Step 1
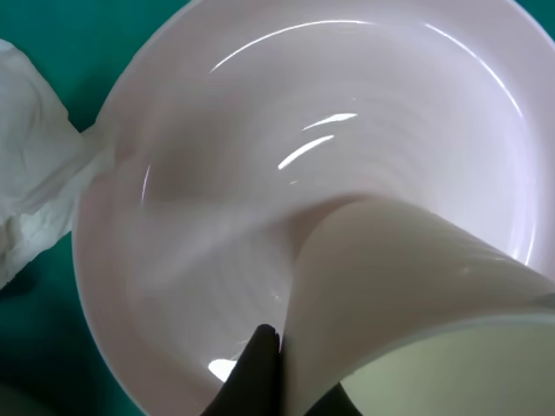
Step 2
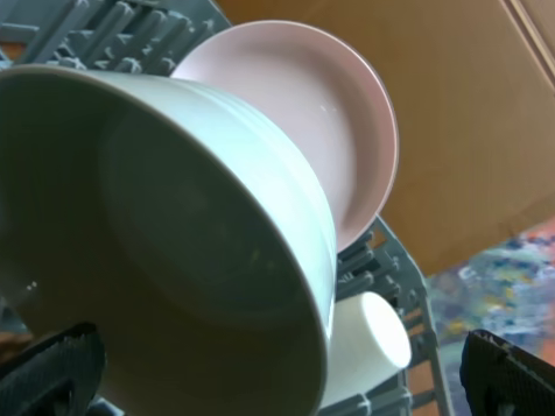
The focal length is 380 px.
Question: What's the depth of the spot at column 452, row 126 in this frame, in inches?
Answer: 28.9

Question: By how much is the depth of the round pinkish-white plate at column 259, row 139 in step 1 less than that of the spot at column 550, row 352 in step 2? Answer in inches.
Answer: 27.9

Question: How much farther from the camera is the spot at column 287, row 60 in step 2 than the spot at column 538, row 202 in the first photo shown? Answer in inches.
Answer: 5.3

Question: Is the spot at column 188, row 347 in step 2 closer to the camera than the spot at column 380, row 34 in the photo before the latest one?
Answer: No.

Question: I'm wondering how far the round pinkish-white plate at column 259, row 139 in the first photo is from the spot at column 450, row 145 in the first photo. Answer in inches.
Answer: 2.9

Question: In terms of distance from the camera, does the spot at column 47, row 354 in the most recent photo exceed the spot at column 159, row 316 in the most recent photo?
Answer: No.

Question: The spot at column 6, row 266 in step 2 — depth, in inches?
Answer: 5.0

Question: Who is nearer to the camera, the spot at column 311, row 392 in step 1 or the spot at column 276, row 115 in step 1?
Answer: spot at column 311, row 392 in step 1

